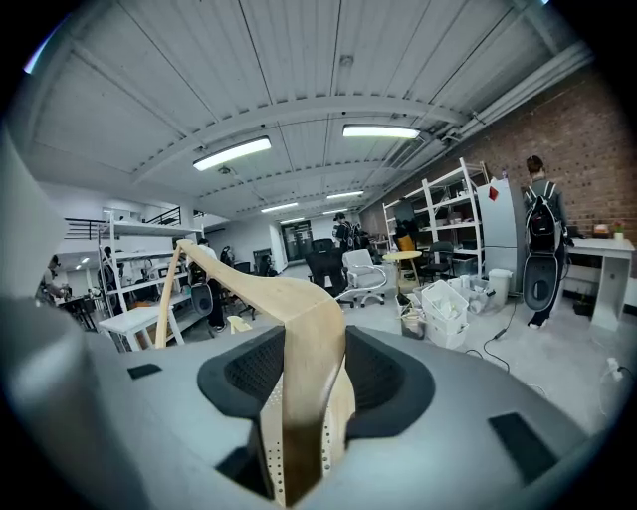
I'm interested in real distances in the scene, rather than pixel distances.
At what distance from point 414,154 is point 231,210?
18.758 ft

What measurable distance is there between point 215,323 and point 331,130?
3773 mm

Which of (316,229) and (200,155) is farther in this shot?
(316,229)

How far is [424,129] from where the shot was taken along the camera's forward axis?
79.17 inches

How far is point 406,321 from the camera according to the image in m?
1.31

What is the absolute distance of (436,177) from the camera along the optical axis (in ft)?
8.87

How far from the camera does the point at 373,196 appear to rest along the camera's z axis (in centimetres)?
506.5

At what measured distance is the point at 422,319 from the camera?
50.02 inches

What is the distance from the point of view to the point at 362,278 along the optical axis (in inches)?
94.13

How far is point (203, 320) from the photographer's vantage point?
2466 mm

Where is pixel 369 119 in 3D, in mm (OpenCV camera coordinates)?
(844, -2127, 1858)

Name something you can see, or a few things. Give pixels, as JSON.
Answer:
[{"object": "pale wooden hanger", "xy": [292, 298]}]

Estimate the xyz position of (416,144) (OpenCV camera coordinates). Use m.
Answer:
(1.918, -2.070, 2.215)

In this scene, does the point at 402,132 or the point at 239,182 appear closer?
the point at 402,132

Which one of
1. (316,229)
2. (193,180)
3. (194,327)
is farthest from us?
(316,229)

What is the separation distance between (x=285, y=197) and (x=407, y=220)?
3.88m

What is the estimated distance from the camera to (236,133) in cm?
172.9

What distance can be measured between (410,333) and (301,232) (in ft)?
15.19
